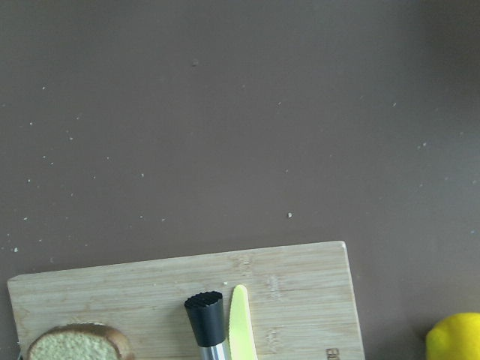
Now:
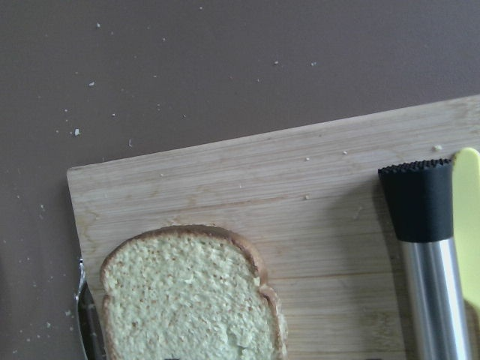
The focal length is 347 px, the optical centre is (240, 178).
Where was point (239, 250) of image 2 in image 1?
[111, 343]
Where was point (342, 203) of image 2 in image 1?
[175, 313]
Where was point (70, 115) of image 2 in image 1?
[11, 237]
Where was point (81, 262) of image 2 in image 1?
[18, 342]
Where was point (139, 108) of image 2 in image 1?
[56, 237]
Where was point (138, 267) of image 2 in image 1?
[51, 351]
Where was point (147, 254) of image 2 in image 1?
[56, 343]
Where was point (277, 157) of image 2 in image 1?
[137, 282]
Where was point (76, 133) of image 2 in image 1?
[15, 250]
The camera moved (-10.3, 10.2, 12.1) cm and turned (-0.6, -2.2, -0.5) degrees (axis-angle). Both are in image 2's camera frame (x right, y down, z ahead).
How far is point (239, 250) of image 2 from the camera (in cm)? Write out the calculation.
Match in image 1: (111, 343)
Lens distortion: small
Corrected for the turn = (111, 343) rotated by (0.6, 2.2, 0.5) degrees = (125, 335)
Parallax in x = 125 - 239 = -114 px
Pixels from centre = 125 - 240 = -115 px
Depth = (focal length * move right - pixels from centre * move ahead) / parallax = (347 * (-10.3) - (-115) * 12.1) / (-114) = (-3574.1 - (-1391.5)) / (-114) = -2182.6 / (-114) = 19.1 cm
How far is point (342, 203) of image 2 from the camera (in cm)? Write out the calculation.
Match in image 1: (175, 313)
Lens distortion: small
Corrected for the turn = (175, 313) rotated by (0.6, 2.2, 0.5) degrees = (188, 307)
Parallax in x = 188 - 342 = -154 px
Pixels from centre = 188 - 240 = -52 px
Depth = (focal length * move right - pixels from centre * move ahead) / parallax = (347 * (-10.3) - (-52) * 12.1) / (-154) = (-3574.1 - (-629.2)) / (-154) = -2944.9 / (-154) = 19.1 cm
